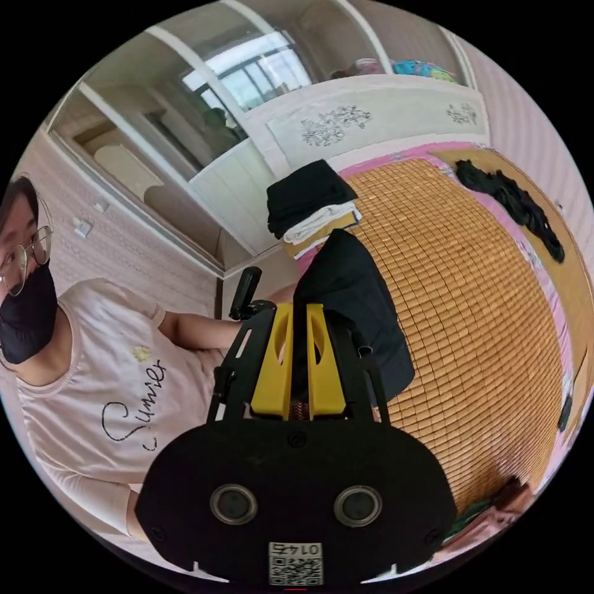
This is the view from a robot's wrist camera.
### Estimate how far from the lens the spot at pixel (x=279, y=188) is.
roughly 55.2 cm

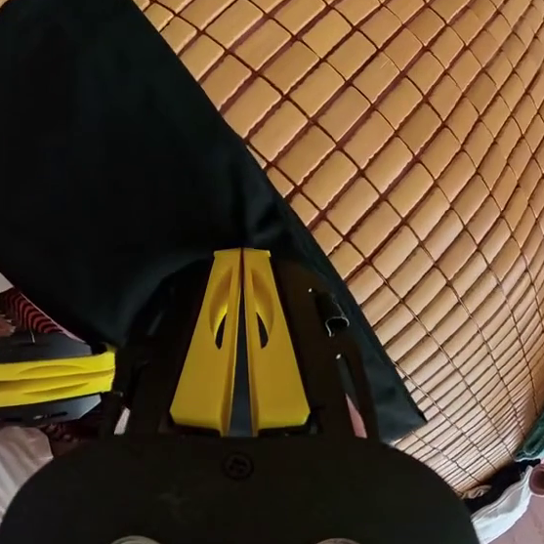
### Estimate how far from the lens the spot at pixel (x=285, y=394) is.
roughly 6.7 cm

